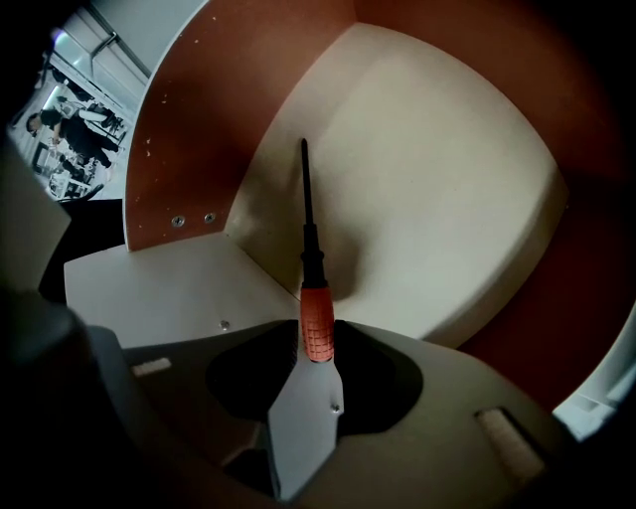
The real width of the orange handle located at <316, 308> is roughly 0.018 m.
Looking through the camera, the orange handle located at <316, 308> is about 0.078 m away.
